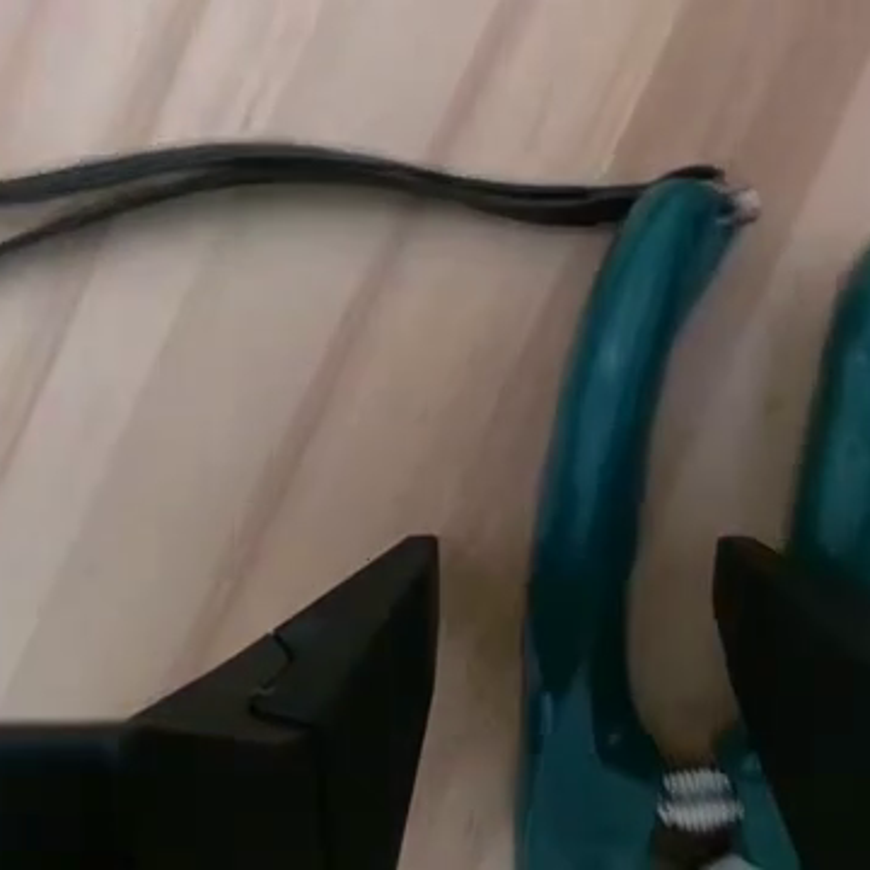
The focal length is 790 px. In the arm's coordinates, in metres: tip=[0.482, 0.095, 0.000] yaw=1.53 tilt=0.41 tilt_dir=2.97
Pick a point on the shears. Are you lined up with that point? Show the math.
Shears: pixel (631, 484)
Where the gripper would land: (583, 578)
Gap right in the image ≈ 0.004 m
Gap up in the image ≈ 0.013 m
Image right, in the arm's axes = (cos(yaw), sin(yaw)) = (cos(1.53), sin(1.53)) = (0.041, 0.999)
Image up, in the arm's axes = (-sin(yaw), cos(yaw)) = (-0.999, 0.041)
Move = gap right × image right + gap up × image up = 0.004 × (0.041, 0.999) + 0.013 × (-0.999, 0.041) = (-0.013, 0.005) m
Goal = tip + move = (0.482, 0.095) + (-0.013, 0.005) = (0.469, 0.100) m
Length of the move = √((-0.013)² + 0.005²) = 0.014 m
Lined up (within 0.02 m)? 0.014 < 0.02, so yes
